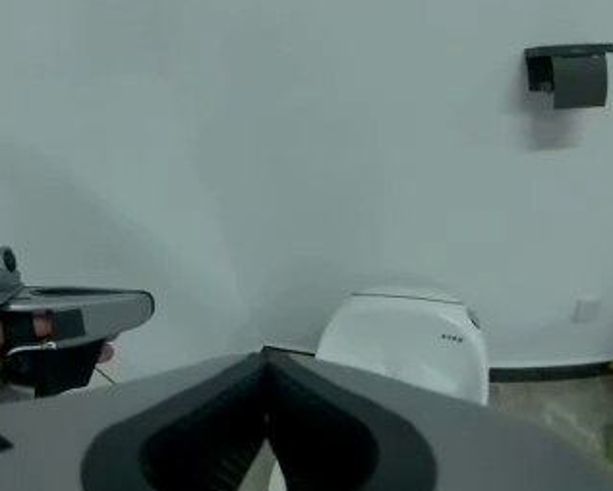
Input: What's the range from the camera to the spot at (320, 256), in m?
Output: The camera is 0.971 meters from the spot at (320, 256).
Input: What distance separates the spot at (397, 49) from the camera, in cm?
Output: 59.3 centimeters, roughly.
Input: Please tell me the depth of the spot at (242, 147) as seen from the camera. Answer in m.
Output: Roughly 0.860 meters from the viewpoint.
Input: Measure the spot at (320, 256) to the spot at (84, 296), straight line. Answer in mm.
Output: Just about 834 millimeters.
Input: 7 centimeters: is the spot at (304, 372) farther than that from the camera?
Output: Yes.
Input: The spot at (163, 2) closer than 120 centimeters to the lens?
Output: Yes.
